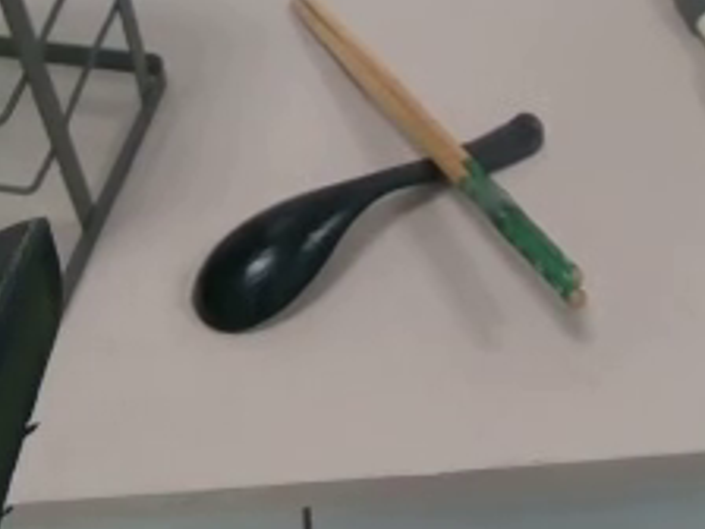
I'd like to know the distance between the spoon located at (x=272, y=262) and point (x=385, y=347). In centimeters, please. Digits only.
5.2
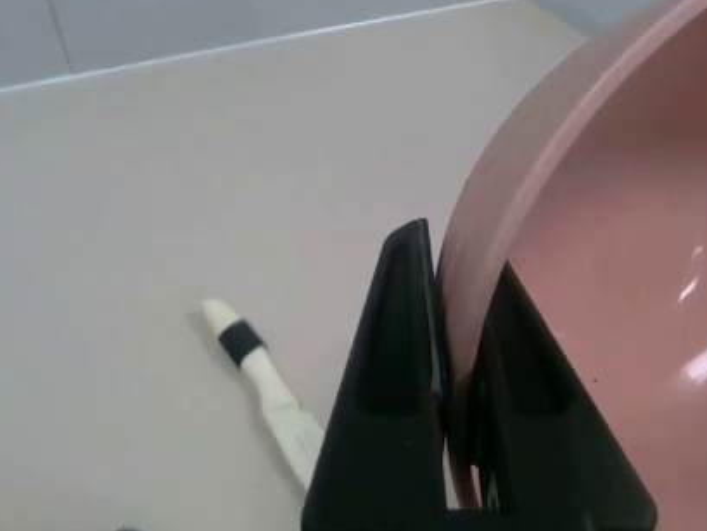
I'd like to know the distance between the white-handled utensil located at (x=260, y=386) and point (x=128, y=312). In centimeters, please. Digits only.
11.2
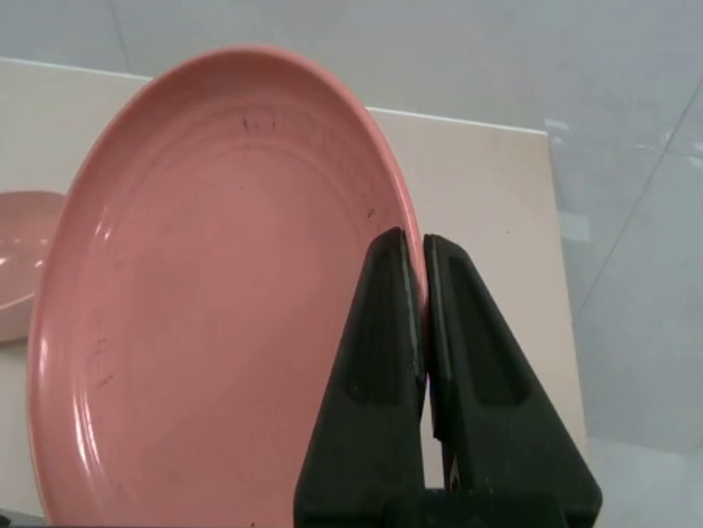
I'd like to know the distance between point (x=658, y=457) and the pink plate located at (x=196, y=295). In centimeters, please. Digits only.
141.4
